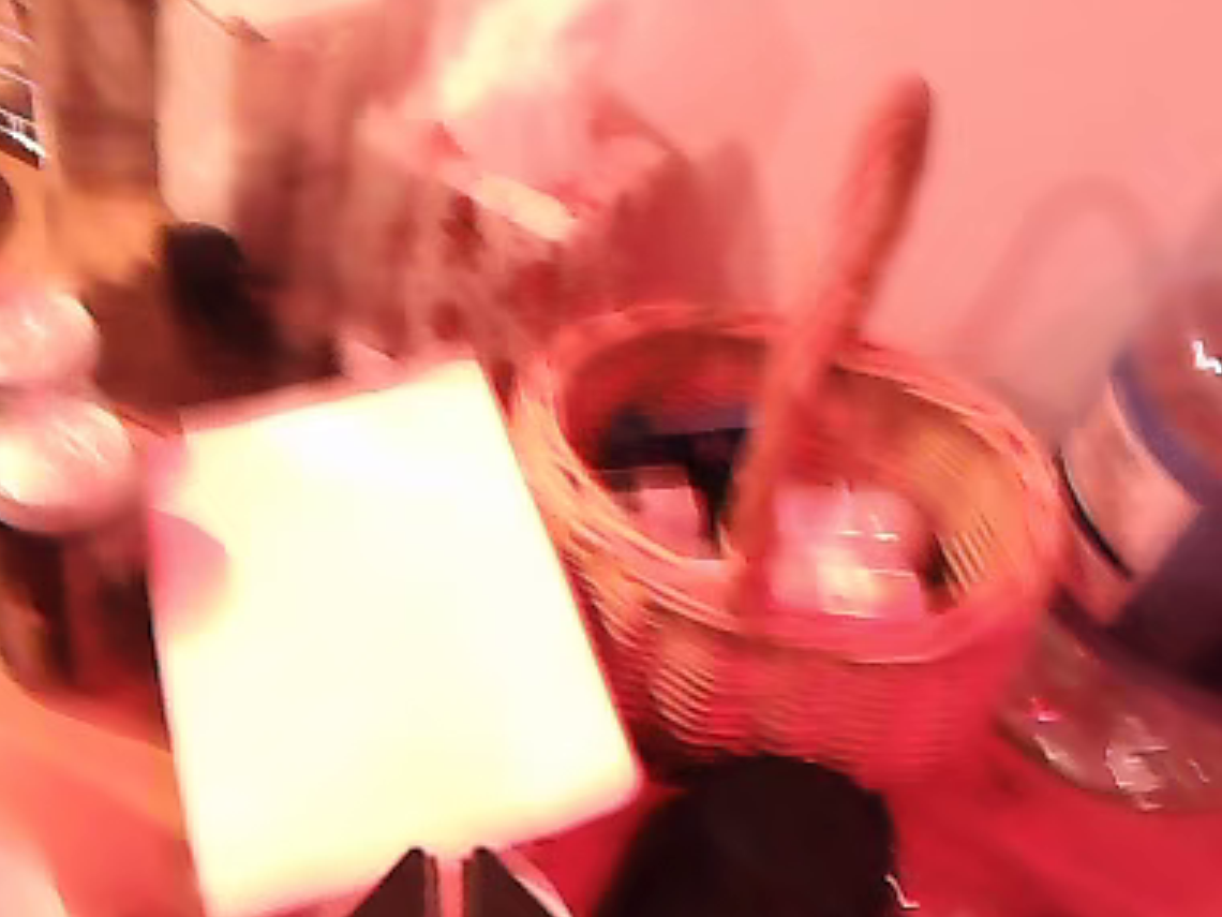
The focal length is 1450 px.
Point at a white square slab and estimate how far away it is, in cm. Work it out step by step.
Location: (371, 632)
Edges: (161, 686), (560, 571)
Size in the image = √((560 - 161)² + (686 - 571)²) = 415 px
True size ≈ 15.3 cm
Depth = focal length · true size / size in the image = 1450 · 15.3 / 415 = 53.5 cm
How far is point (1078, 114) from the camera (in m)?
0.59
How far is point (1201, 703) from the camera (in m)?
0.56
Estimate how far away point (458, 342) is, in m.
0.69
